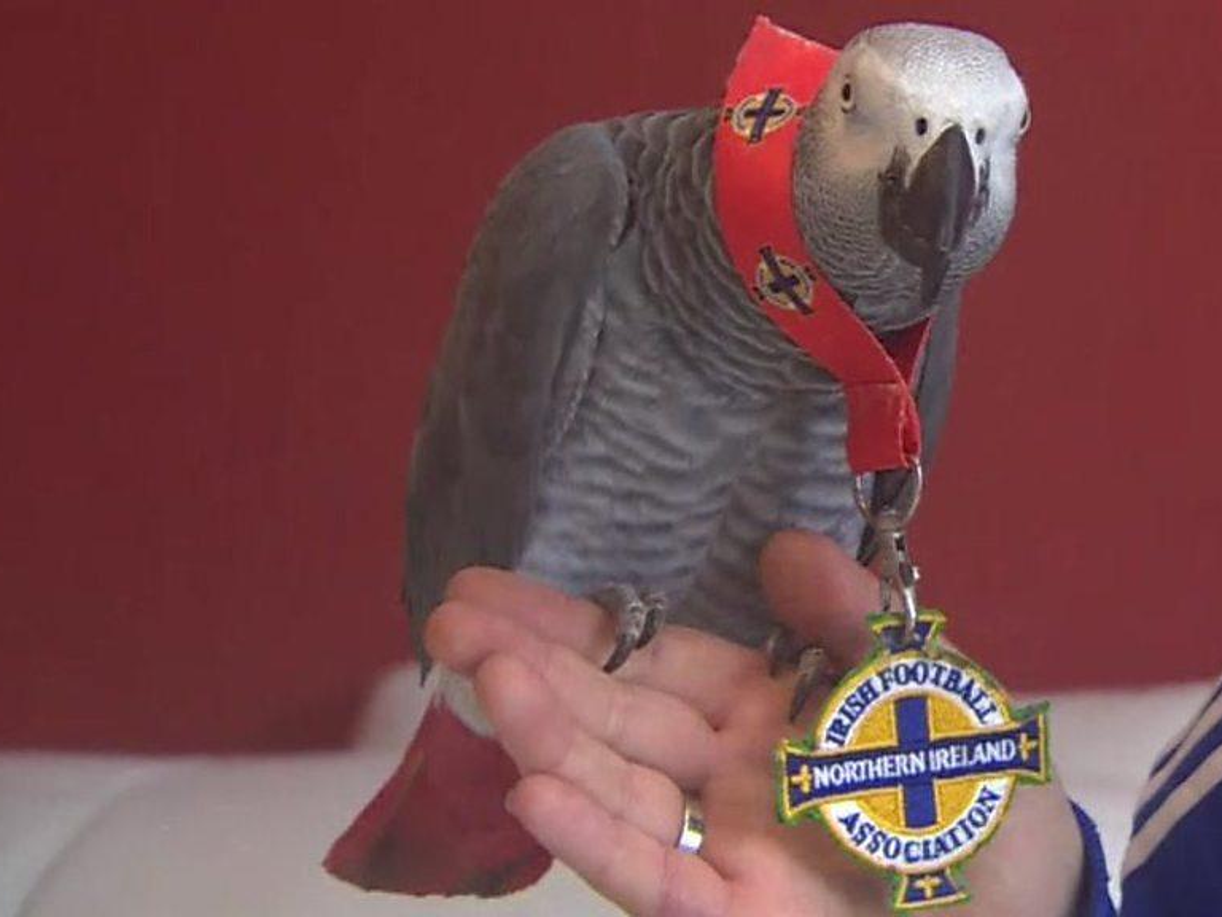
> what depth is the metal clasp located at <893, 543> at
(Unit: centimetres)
55.0 cm
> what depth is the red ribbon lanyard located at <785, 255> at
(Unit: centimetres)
57.0 cm
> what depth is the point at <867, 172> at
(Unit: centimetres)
54.8 cm
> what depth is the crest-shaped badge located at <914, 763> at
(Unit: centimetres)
54.9 cm
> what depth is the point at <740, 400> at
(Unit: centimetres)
65.4 cm
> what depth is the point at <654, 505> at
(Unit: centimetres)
67.6 cm
